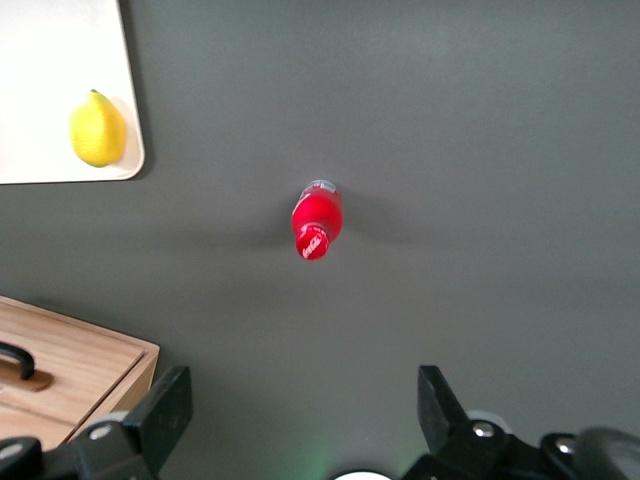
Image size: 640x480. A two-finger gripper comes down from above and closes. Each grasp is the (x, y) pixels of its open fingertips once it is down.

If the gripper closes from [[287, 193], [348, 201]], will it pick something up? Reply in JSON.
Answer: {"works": false, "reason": "misses"}

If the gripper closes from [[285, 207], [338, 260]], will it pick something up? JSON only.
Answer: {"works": true}

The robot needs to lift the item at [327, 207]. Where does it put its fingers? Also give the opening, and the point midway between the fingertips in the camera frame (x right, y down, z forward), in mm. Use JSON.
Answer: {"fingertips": [[284, 223], [343, 231]], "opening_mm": 54, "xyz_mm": [-9, -11, 345]}

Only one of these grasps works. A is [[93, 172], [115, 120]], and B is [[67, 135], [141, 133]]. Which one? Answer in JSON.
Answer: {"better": "B", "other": "finger_hits_object"}

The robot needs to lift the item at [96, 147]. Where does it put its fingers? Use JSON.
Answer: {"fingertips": [[67, 126], [139, 129]]}

